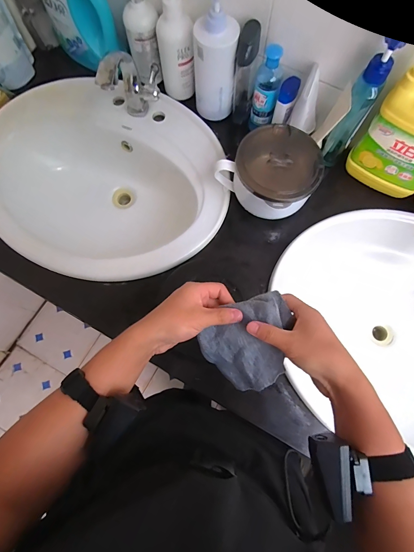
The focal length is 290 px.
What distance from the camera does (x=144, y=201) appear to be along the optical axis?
744mm

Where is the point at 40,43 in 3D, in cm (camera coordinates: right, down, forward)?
(-38.1, -53.1, 69.6)

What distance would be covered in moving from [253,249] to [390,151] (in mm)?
292

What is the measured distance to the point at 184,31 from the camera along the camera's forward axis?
22.09 inches

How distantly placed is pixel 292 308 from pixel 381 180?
0.390m

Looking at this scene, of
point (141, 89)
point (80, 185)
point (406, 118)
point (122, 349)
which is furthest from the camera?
point (80, 185)

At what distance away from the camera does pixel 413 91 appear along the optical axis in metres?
0.447

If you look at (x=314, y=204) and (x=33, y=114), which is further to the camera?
(x=33, y=114)

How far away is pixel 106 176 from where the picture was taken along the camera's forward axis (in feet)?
2.385

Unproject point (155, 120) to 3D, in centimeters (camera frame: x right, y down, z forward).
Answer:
(-11.3, -33.9, 66.0)

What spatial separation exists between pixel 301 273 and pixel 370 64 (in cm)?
35.3

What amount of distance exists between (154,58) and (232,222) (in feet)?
1.258

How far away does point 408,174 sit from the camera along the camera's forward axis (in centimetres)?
54.4

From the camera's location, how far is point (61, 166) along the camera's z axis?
0.669 m

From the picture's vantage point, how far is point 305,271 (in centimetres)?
60.2

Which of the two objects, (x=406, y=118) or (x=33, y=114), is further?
(x=33, y=114)

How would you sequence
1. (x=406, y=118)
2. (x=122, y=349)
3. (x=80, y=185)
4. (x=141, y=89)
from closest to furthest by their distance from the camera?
(x=122, y=349) → (x=406, y=118) → (x=141, y=89) → (x=80, y=185)

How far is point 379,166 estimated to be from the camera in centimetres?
55.9

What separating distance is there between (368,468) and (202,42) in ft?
2.130

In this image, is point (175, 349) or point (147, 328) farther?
point (175, 349)

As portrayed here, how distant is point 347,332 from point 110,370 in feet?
1.824

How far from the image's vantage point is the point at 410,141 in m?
0.492

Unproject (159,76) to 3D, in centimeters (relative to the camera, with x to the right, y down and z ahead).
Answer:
(-10.5, -44.4, 67.4)
